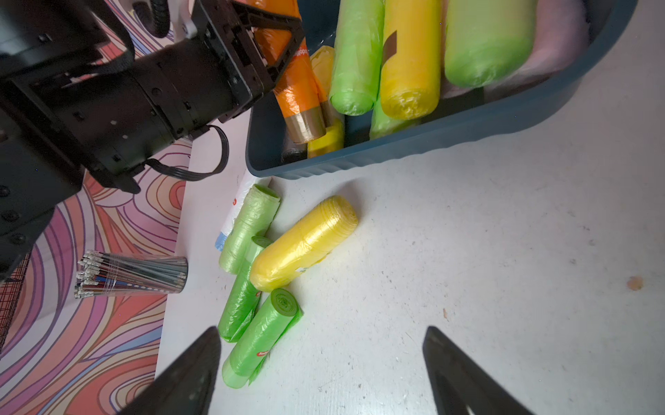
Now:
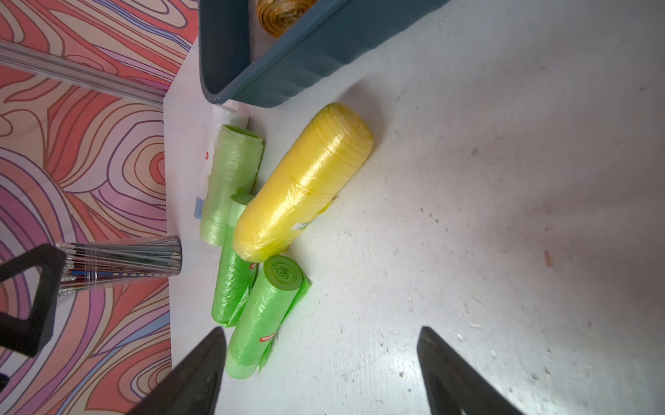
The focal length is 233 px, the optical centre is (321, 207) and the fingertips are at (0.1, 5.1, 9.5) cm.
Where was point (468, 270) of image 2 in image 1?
[405, 315]
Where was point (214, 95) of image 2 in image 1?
[256, 170]
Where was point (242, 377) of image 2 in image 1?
[235, 387]
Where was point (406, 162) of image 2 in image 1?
[376, 239]
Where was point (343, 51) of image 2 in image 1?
[344, 165]
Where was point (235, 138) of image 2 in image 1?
[261, 196]
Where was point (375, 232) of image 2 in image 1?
[353, 282]
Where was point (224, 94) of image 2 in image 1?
[263, 173]
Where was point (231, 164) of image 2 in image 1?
[255, 214]
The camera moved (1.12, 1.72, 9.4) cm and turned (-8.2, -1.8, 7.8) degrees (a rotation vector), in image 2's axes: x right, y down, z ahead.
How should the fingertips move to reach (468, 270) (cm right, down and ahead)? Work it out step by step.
Match in image 1: (405, 315)
Lens distortion: small
Corrected for the turn = (405, 315) rotated by (8.2, 1.8, -7.8) degrees = (420, 266)
Shift in x = 420 - 468 = -48 px
Pixels from centre = 420 - 321 = 99 px
Depth = (focal length · move right - pixels from centre · move ahead) / shift = (233 · 1.12 - 99 · 9.4) / (-48) = (260.96 - 930.6) / (-48) = -669.64 / (-48) = 14.0 cm
Right of the camera ≈ 8.9 cm
Down from the camera ≈ 3.5 cm
From the fingertips = (right, down, depth) - fingertips = (8.9, 3.5, 14.0) - (0.1, 5.1, 9.5) = (8.8, -1.6, 4.5) cm
If I closed now, would that point be between the fingertips? no
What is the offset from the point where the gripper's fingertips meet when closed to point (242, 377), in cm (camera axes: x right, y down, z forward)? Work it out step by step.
Match in image 1: (235, 387)
Lens distortion: small, but non-square pixels can throw off triangulation
Depth by eye ≈ 26.7 cm
Right of the camera ≈ -9.0 cm
Down from the camera ≈ 18.3 cm
From the fingertips = (right, down, depth) - fingertips = (-9.0, 18.3, 26.7) - (0.1, 5.1, 9.5) = (-9.1, 13.2, 17.2) cm
If I closed now, would that point be between the fingertips? no
